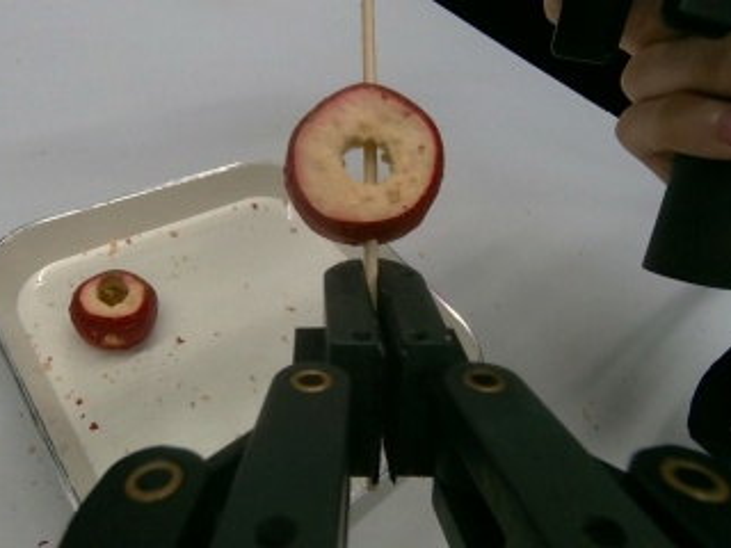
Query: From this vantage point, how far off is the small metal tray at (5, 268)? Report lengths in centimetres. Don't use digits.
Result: seventeen centimetres
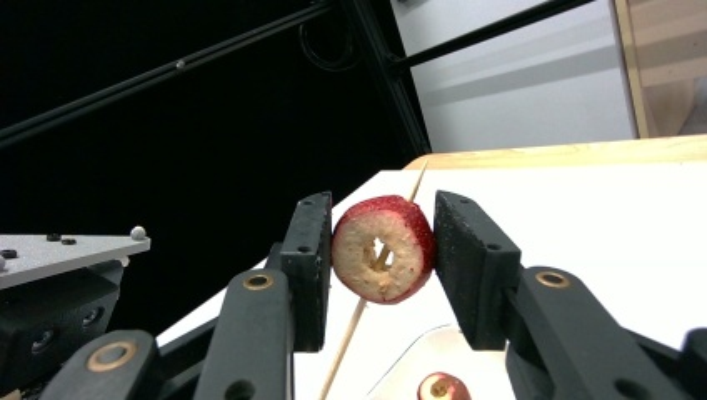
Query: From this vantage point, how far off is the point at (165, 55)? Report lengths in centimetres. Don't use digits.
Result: one hundred thirteen centimetres
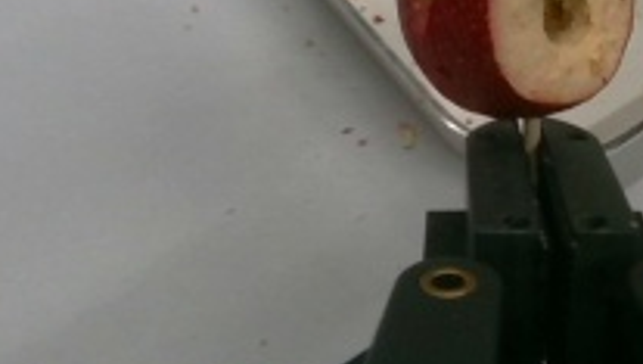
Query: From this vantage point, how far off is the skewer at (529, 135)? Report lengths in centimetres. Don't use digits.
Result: nine centimetres
